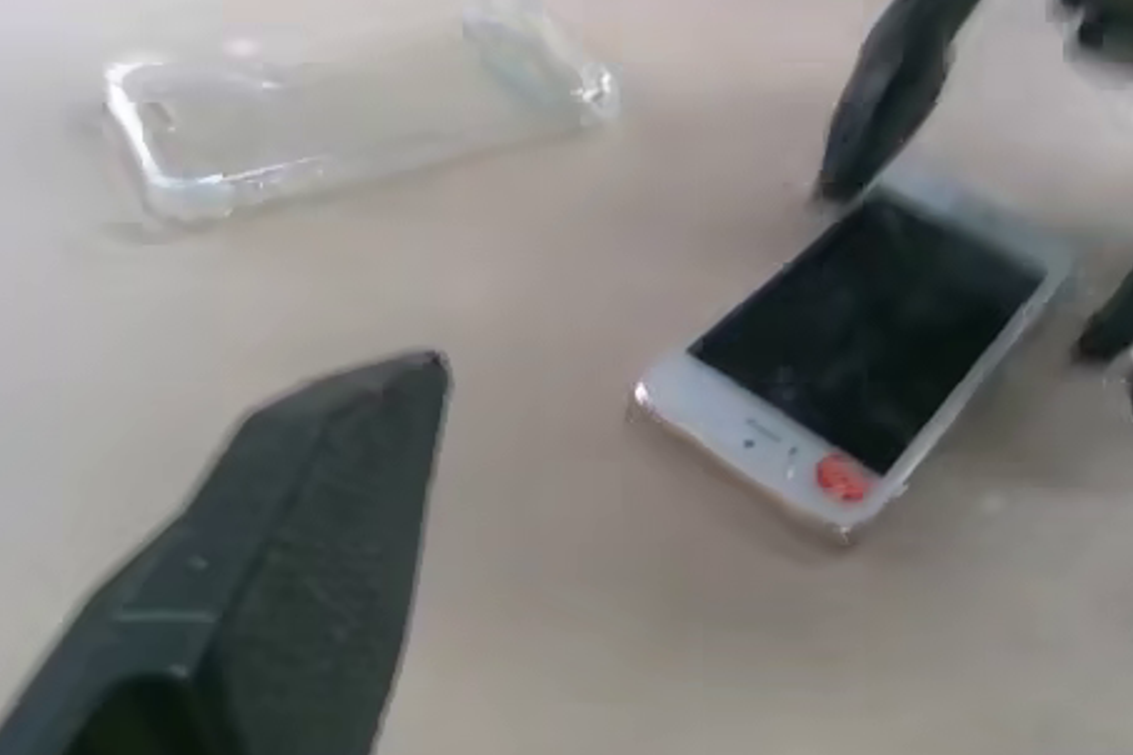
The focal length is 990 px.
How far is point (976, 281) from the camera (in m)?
0.245
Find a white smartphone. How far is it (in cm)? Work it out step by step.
Pixel: (834, 378)
Endpoints: (780, 271), (959, 412)
Size in pixels = √((959 − 780)² + (412 − 271)²) = 228 px
True size ≈ 5.4 cm
Depth = focal length × true size ÷ size in pixels = 990 × 5.4 ÷ 228 = 23.4 cm
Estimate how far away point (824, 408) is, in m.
0.211
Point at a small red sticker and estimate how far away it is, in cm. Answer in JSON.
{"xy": [844, 481], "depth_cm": 19.9}
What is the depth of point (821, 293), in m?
0.236
